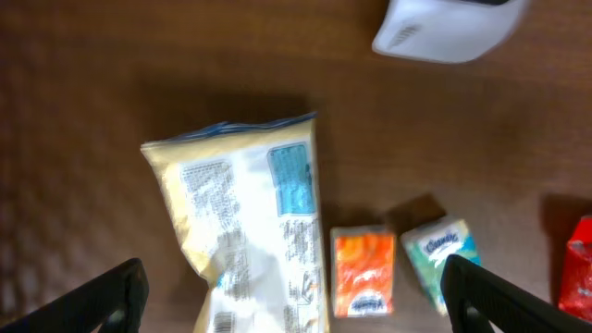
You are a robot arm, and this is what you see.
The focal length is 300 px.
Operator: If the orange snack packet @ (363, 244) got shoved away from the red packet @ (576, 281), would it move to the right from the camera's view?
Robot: no
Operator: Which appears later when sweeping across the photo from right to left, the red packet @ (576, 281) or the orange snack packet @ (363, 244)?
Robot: the orange snack packet
